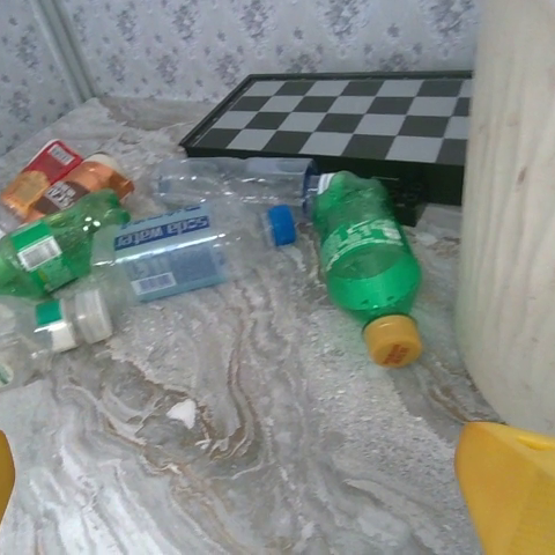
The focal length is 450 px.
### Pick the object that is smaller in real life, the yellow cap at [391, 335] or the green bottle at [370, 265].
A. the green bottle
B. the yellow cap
B. the yellow cap

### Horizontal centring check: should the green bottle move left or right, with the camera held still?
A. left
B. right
A. left

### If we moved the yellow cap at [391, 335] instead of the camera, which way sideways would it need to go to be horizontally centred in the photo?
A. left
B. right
A. left

